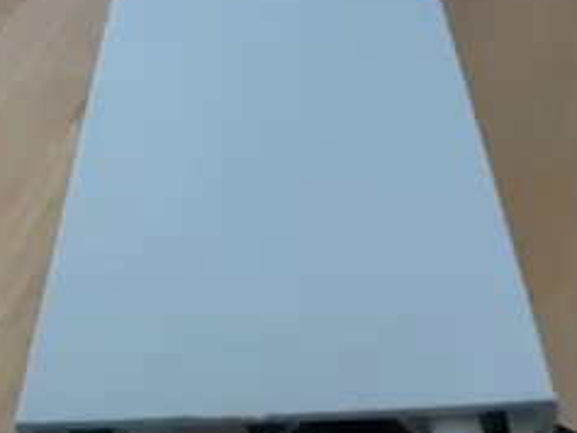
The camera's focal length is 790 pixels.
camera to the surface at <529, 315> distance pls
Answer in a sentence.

The surface at <529, 315> appears at a camera distance of 8.1 cm.

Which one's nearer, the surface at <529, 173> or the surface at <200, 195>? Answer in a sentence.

Between the surface at <529, 173> and the surface at <200, 195>, the one more in the foreground is the surface at <200, 195>.

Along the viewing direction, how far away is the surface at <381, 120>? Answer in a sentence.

From the viewpoint of this photo, the surface at <381, 120> is 10.3 cm away.

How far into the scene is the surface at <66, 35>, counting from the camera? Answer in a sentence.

From where the picture was taken, the surface at <66, 35> is about 22.5 cm away.

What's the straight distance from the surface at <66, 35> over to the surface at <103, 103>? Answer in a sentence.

The distance of the surface at <66, 35> from the surface at <103, 103> is about 12.9 cm.

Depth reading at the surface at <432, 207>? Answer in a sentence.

The z-distance from the camera to the surface at <432, 207> is 9.2 cm.

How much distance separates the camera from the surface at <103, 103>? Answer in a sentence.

The surface at <103, 103> lies at roughly 10.8 cm from the camera.

